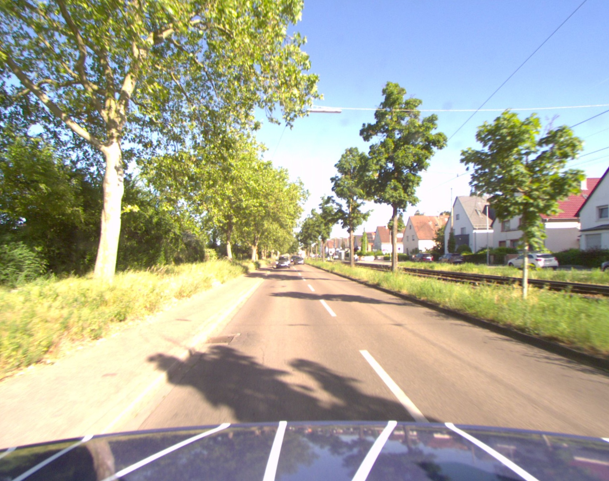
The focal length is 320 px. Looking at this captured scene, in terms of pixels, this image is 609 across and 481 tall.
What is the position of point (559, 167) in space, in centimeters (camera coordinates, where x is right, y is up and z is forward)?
(536, 152, 736)

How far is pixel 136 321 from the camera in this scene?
6486mm

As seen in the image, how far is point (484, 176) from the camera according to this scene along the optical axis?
312 inches

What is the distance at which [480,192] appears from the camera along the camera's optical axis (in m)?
8.49

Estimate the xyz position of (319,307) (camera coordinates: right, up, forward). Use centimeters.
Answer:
(44, -222, 1061)

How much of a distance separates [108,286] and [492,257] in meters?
42.3

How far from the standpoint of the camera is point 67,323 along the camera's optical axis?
15.9 ft

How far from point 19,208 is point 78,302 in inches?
285

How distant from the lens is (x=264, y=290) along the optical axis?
1574 centimetres

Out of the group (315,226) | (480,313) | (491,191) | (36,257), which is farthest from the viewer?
(315,226)

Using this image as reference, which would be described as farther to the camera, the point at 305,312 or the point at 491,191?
the point at 305,312

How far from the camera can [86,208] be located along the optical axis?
14.0 metres

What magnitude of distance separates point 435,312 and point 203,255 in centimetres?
3434

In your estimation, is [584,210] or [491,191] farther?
[584,210]

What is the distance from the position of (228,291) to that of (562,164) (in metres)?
11.8

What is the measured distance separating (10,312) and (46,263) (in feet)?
35.5

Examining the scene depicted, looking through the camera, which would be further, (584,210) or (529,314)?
(584,210)

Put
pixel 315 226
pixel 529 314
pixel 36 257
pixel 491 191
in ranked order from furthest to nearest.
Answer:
pixel 315 226
pixel 36 257
pixel 491 191
pixel 529 314

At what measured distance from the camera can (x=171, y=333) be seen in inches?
255

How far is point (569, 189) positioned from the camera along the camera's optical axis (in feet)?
23.2

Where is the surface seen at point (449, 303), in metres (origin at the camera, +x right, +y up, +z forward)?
(3.79, -1.71, 8.76)

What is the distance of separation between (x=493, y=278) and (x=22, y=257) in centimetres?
2455

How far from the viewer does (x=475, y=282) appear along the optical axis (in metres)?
18.7
